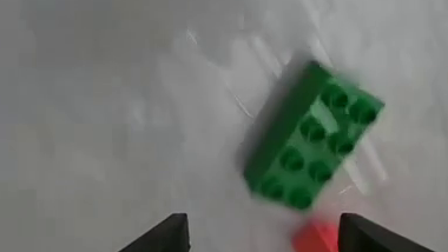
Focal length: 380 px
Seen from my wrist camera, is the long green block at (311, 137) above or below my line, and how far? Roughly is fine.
0.01 m up
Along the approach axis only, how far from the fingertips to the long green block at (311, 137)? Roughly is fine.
0.06 m
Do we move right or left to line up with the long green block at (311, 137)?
right
